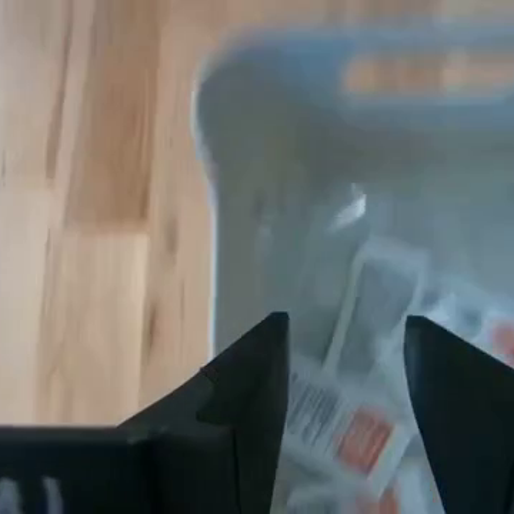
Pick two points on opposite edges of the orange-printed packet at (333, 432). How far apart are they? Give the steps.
Actual size ≈ 3.4 cm
Edges: (313, 467), (359, 390)
Apparent size = √((359 − 313)² + (467 − 390)²) = 90 px
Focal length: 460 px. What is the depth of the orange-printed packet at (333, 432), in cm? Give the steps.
Distance = focal length × actual size / apparent size = 460 × 3.4 / 90 = 17.4 cm
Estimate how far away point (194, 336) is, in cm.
18.9
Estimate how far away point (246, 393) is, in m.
0.068
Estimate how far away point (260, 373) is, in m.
0.075
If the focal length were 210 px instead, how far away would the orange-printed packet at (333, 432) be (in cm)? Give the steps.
Distance = focal length × actual size / apparent size = 210 × 3.4 / 90 = 7.9 cm
